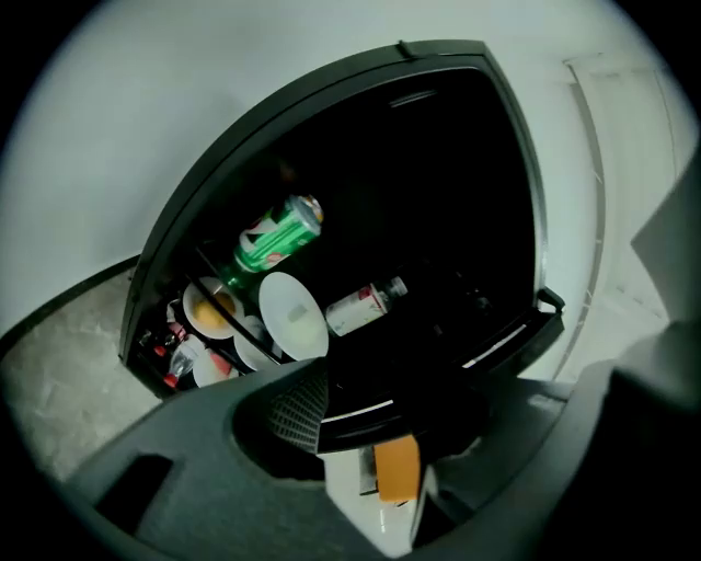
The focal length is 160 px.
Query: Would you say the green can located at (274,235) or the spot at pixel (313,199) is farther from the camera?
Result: The spot at pixel (313,199)
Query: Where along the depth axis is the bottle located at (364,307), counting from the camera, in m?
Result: 0.318 m
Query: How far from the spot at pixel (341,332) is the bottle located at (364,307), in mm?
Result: 76 mm
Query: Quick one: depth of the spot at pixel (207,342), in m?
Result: 0.266 m
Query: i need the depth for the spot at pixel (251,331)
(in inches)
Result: 14.4 in
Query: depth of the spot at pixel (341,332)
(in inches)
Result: 13.2 in
